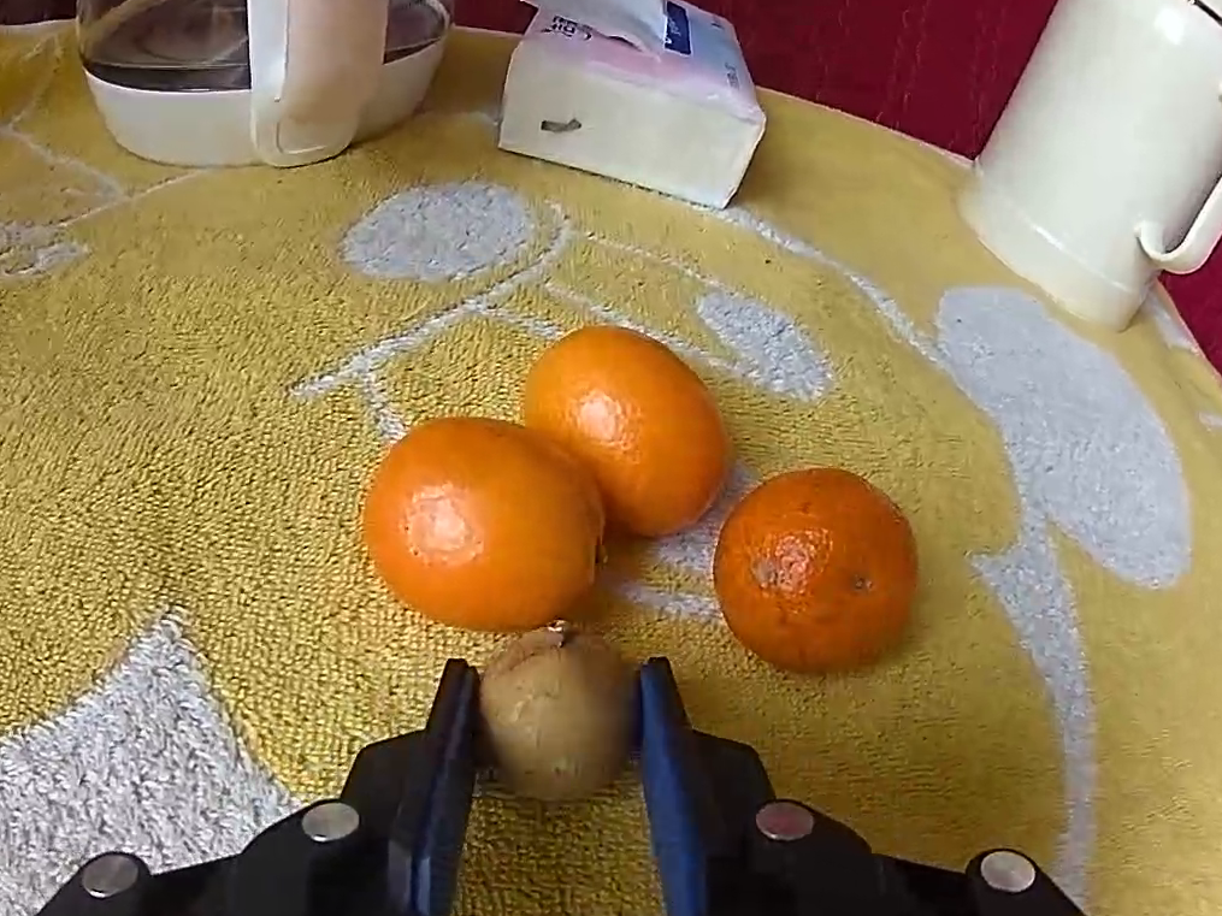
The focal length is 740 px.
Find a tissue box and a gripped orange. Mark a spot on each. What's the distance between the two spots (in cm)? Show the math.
Tissue box: at (660, 107), depth ~ 23.7 cm
Gripped orange: at (479, 515), depth ~ 11.8 cm
Difference in the image plane ~ 14.9 cm
Depth difference = 23.7 - 11.8 = 11.9 cm
Straight-line distance = sqrt(difference in the image plane**2 + depth difference**2) = sqrt(14.9**2 + 11.9**2) = 19.1 cm
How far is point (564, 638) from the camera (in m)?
0.117
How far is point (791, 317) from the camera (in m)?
0.214
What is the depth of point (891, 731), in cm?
13.9
